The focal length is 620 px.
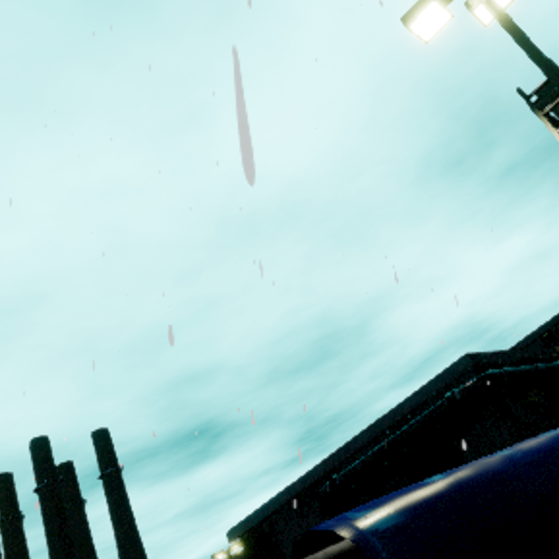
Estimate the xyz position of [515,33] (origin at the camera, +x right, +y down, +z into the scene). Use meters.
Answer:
(3.51, -3.65, 8.40)

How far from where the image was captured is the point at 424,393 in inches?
1399

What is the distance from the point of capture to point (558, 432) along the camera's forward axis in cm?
190

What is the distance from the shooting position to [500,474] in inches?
56.4

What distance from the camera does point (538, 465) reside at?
158 cm

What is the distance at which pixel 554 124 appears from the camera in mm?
11011

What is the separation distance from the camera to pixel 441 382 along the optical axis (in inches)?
1370

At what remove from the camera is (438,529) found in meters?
1.16

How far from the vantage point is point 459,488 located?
4.30ft

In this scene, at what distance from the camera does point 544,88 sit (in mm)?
10852

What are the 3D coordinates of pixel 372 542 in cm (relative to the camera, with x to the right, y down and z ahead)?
(16, 42, 104)

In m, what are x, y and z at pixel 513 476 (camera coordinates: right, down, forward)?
(0.56, 0.46, 1.46)
